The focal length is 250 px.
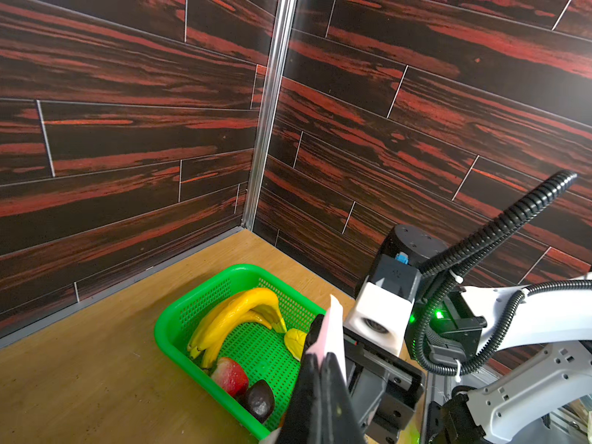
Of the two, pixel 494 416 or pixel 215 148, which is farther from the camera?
pixel 215 148

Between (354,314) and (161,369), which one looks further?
(161,369)

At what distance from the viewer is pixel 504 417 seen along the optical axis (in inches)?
13.86

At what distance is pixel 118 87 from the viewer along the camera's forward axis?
0.453m

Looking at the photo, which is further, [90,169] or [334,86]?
[334,86]

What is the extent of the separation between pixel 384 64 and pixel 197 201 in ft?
1.911

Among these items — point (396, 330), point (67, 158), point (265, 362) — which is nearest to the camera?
point (396, 330)

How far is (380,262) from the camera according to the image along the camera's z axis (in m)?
0.163

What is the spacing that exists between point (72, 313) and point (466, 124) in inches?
36.02

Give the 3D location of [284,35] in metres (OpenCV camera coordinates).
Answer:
(-0.027, -0.470, 0.687)

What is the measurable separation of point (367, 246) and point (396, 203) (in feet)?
0.492

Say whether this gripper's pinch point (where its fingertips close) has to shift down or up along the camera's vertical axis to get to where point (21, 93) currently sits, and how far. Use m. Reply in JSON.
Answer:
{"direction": "up", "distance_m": 0.212}

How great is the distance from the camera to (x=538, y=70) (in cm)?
43.9

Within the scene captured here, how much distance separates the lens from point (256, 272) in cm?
61.7

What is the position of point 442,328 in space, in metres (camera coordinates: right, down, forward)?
(0.157, 0.106, 0.251)

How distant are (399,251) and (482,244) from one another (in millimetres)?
87

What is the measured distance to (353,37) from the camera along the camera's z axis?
603mm

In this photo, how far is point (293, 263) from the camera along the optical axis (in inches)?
32.57

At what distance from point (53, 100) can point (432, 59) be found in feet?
2.232

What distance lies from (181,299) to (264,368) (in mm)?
213

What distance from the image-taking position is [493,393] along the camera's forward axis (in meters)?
0.371

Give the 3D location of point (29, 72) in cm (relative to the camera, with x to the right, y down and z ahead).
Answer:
(-34.8, -18.4, 36.8)

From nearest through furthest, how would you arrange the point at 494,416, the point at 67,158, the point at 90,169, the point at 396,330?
the point at 396,330 → the point at 494,416 → the point at 67,158 → the point at 90,169

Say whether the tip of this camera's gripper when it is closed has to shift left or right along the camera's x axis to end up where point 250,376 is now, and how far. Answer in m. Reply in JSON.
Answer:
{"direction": "left", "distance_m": 0.097}

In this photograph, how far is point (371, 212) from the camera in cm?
69.4

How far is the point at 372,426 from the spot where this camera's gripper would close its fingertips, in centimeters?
16.0

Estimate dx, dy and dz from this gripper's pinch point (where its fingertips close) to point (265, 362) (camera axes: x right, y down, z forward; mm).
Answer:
(-70, 228, 441)
